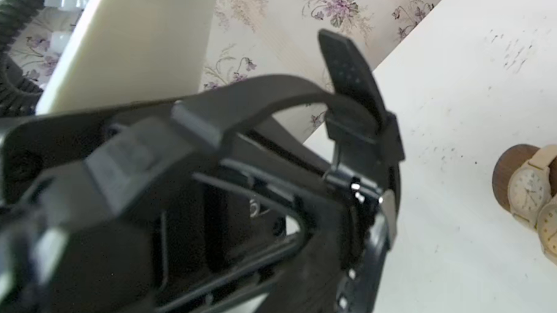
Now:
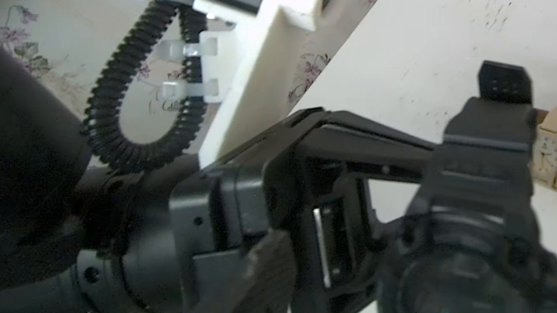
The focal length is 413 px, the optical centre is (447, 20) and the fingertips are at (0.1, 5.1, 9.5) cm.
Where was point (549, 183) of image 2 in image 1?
[531, 223]
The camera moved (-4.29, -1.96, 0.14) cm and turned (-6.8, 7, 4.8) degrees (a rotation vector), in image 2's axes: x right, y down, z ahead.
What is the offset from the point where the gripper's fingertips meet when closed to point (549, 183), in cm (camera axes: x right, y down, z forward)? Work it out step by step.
Match in image 1: (531, 223)
Lens distortion: small
With the camera's turn undone = (531, 223) rotated by (6.8, -7, -4.8) degrees = (490, 157)
Parallax in x = 490 - 549 = -59 px
Pixels from centre = 490 - 447 = 43 px
Depth = (focal length × move right - pixels from centre × move ahead) / parallax = (413 × (-4.29) - 43 × 0.14) / (-59) = (-1771.77 - 6.02) / (-59) = -1777.79 / (-59) = 30.1 cm
Right of the camera ≈ 7.5 cm
Down from the camera ≈ 11.1 cm
Offset = (right, down, depth) - fingertips = (7.5, 11.1, 30.1) - (0.1, 5.1, 9.5) = (7.4, 6.0, 20.6) cm
Between the fingers? no
